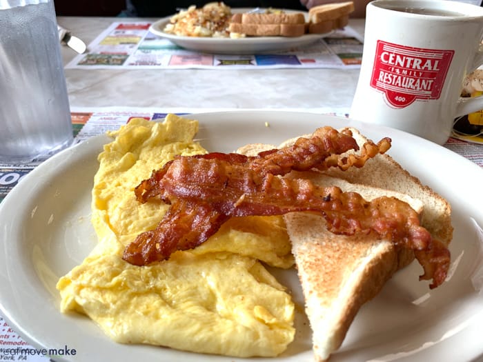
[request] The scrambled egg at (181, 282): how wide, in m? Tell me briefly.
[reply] Measured across, the scrambled egg at (181, 282) comes to 0.117 m.
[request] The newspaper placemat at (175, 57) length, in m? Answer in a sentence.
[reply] The estimated length of the newspaper placemat at (175, 57) is 0.355 m.
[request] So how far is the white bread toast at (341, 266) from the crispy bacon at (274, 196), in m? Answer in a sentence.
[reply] distance from the white bread toast at (341, 266) to the crispy bacon at (274, 196) is roughly 0.056 m
